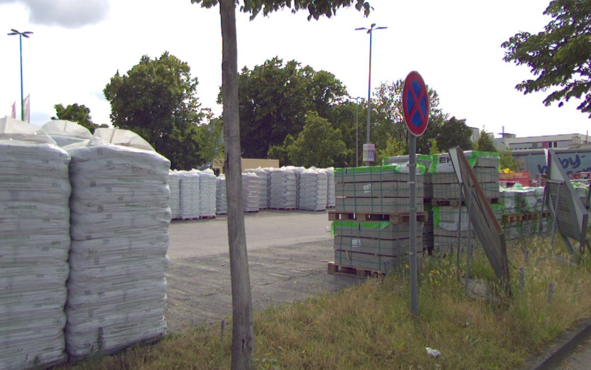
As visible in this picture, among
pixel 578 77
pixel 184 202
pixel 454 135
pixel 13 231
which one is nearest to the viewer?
pixel 13 231

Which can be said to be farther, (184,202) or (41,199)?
(184,202)

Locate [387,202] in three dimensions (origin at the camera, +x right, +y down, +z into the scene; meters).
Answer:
(1.25, 0.22, 6.63)

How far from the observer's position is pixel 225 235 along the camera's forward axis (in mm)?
13061

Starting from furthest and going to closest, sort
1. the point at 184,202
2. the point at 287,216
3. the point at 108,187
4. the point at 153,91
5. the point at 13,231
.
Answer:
the point at 153,91, the point at 287,216, the point at 184,202, the point at 108,187, the point at 13,231

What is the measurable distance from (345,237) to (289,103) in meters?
70.0

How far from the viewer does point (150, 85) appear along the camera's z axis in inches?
2585

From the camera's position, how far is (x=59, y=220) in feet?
10.3

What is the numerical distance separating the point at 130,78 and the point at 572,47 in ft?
204

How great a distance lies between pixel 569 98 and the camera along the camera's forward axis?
14164mm

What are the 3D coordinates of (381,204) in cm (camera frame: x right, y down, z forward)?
(118, 26, 671)

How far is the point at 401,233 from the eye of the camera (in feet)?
21.8

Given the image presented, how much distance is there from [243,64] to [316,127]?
2726 centimetres

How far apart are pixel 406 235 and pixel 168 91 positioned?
63.4 meters

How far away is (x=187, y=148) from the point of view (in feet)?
213

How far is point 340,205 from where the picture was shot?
7.17 meters

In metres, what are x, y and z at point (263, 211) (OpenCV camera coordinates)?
(-1.56, 1.24, 22.17)

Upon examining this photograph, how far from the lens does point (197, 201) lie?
18.1m

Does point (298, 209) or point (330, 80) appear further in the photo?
point (330, 80)

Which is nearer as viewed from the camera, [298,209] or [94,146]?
[94,146]

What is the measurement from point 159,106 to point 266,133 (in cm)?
1945

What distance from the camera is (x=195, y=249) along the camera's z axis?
1031cm

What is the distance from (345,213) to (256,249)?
3.28 meters
